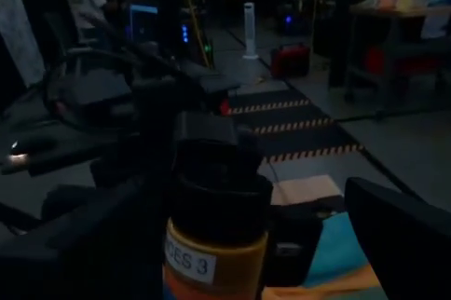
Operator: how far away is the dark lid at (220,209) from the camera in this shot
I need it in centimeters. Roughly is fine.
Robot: Around 12 cm
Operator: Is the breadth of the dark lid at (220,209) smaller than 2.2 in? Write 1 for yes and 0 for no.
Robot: 1
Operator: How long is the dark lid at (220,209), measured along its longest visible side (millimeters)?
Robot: Around 40 mm
